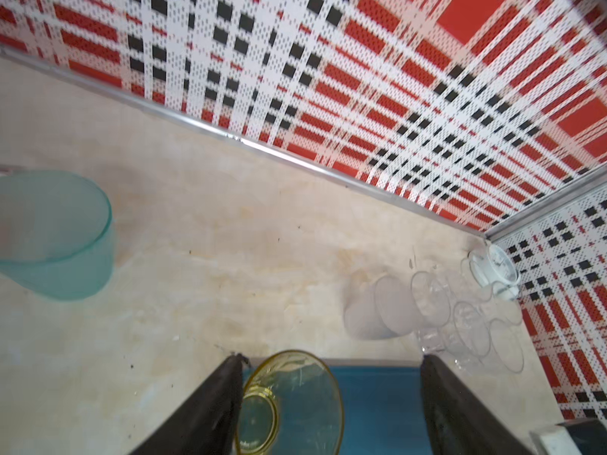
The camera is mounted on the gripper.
Measured in the wrist cam image, the teal cup at (36,218)'s vertical distance from the end effector's aim line is 0.005 m up.
In the pointing direction, the distance still to close between the jaws and the teal cup at (36,218) is 0.111 m.
Lining my fingers up with the teal cup at (36,218) takes a sideways move of 0.221 m left.
